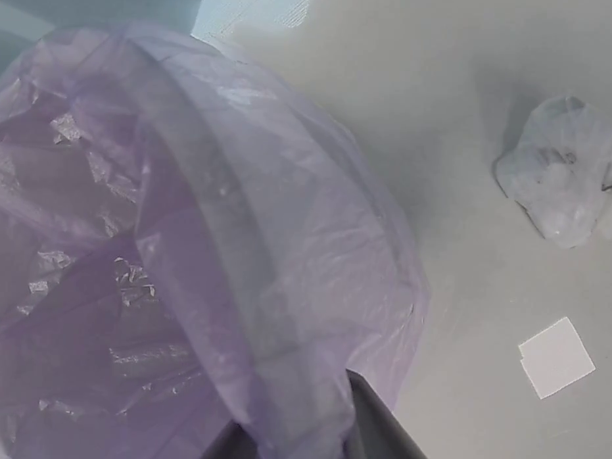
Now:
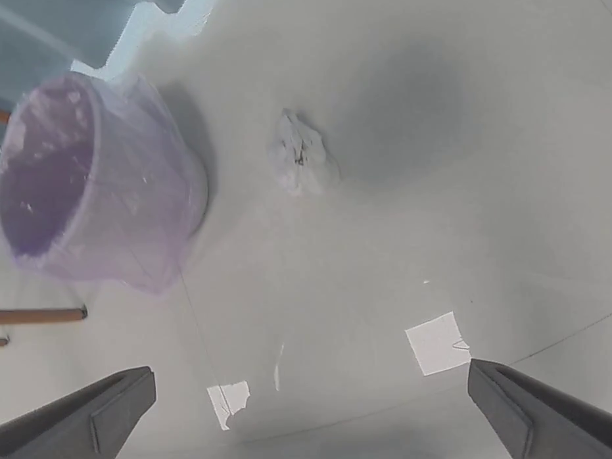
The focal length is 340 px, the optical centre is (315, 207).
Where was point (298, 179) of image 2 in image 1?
[596, 215]
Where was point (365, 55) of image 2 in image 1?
[599, 13]
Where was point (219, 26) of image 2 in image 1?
[343, 2]
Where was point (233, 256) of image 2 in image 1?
[455, 355]
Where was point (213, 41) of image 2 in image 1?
[340, 24]
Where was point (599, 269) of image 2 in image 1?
out of view
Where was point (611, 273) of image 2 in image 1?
out of view
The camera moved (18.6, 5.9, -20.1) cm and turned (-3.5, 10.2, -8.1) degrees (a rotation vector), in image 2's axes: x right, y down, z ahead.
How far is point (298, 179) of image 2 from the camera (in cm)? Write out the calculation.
Same point in image 1: (596, 215)
Lens distortion: too large to triangulate
Depth ~ 44.2 cm
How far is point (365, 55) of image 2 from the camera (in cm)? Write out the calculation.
Same point in image 1: (599, 13)
Lens distortion: too large to triangulate
Depth ~ 48.6 cm
